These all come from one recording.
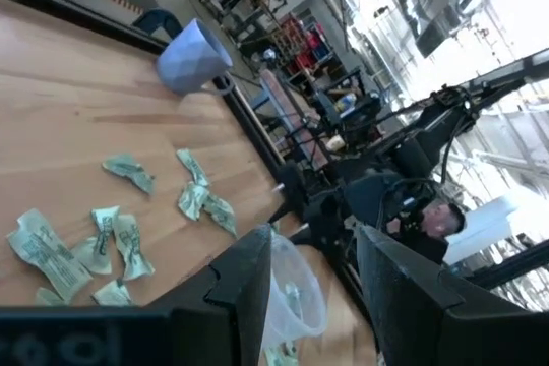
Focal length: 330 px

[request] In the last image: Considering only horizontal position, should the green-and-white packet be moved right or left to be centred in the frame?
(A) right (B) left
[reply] A
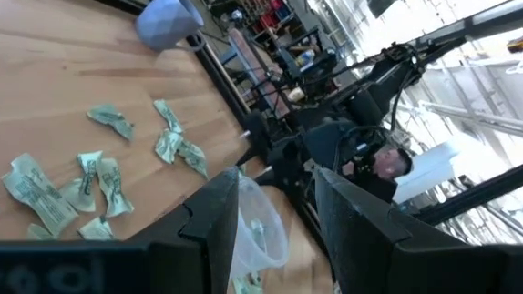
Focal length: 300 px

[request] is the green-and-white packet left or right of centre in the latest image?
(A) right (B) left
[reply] B
